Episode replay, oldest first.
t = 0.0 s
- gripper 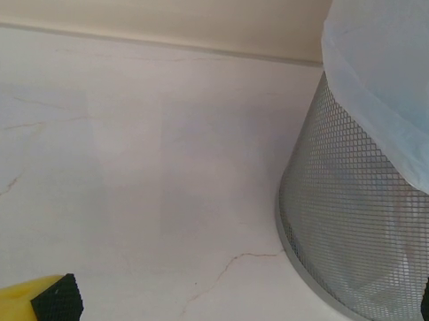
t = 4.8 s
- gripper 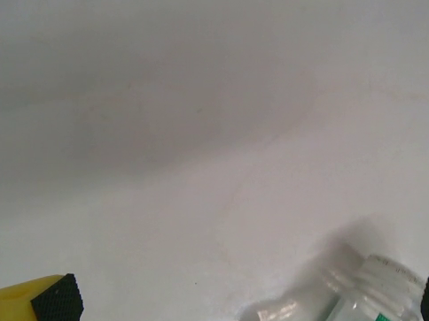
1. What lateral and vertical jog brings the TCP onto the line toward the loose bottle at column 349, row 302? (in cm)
Right 5.9cm / down 8.8cm
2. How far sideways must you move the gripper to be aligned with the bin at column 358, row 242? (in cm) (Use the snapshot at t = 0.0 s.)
Right 7.5cm
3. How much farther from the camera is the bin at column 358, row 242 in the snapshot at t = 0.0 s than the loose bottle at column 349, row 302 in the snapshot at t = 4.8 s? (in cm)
3.5cm
